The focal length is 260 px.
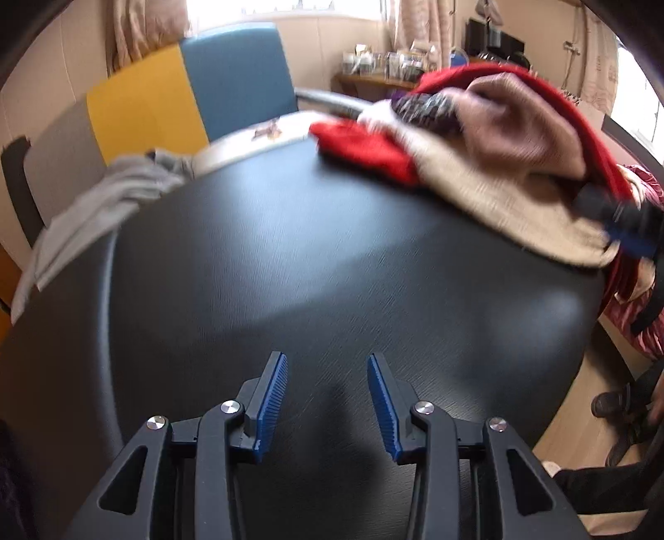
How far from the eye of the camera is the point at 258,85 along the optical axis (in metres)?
0.666

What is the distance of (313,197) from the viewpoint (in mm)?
312

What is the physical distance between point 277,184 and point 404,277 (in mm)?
228

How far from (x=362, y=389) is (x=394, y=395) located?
0.093 meters

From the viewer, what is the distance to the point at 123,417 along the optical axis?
16.1 centimetres

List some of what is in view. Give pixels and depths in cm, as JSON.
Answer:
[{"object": "black table", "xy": [332, 258], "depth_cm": 24.7}]

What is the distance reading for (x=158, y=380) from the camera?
18.3 cm

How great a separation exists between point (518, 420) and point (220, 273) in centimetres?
30.6

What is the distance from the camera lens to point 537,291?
0.201m

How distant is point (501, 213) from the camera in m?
0.235

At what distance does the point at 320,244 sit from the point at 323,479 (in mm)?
212

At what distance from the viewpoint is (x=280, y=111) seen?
2.510ft

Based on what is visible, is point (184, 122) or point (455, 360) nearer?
point (455, 360)

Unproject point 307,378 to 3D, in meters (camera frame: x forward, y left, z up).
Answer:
(0.180, 0.013, -0.064)

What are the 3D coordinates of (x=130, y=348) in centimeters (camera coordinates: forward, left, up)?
(20.3, 20.1, -5.9)

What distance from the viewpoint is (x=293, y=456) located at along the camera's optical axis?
0.148 m

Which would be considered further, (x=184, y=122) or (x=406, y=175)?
(x=184, y=122)

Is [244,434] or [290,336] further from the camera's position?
[290,336]
